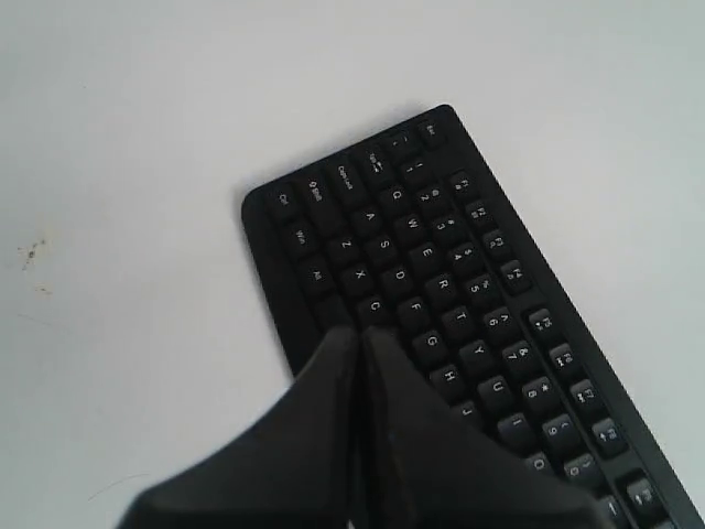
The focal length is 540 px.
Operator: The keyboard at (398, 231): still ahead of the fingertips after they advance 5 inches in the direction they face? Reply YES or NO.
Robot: YES
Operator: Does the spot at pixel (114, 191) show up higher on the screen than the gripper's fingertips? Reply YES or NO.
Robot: YES.
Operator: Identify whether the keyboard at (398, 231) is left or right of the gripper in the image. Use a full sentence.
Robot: The keyboard at (398, 231) lies to the gripper's right.
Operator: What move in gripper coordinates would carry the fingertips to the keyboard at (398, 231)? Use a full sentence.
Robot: It's 1.0 inches right, 0.9 inches down and 7.0 inches forward in the gripper's frame.
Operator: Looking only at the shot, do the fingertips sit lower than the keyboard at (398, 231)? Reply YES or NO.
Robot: YES.
